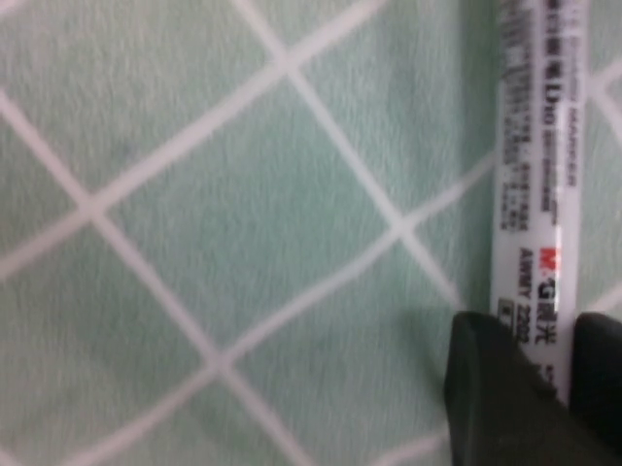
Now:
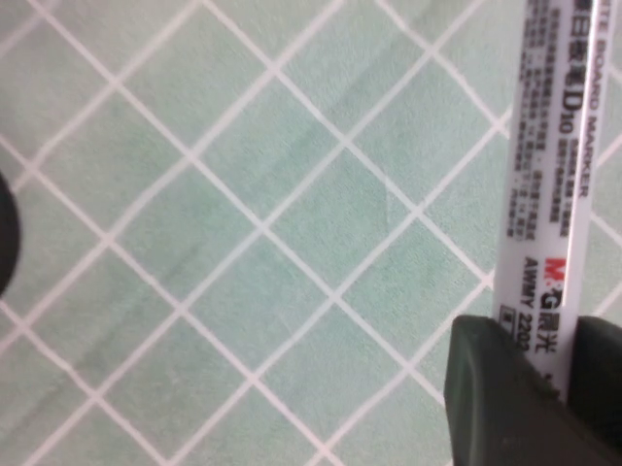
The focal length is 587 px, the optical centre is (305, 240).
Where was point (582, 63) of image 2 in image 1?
moved
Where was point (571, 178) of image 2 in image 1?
moved
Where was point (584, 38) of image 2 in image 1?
moved
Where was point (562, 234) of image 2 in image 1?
moved
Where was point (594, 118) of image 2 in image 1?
moved
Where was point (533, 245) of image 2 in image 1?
moved
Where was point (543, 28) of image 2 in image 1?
moved
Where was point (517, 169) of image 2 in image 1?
moved
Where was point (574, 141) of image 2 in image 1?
moved
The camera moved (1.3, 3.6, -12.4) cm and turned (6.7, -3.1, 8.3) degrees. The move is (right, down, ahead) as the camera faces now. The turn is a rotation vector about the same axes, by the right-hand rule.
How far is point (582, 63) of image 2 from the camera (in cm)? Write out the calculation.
Same point in image 1: it moved, so can't triangulate
Depth ≈ 10.4 cm
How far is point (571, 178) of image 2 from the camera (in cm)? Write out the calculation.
Same point in image 1: it moved, so can't triangulate
Depth ≈ 10.8 cm
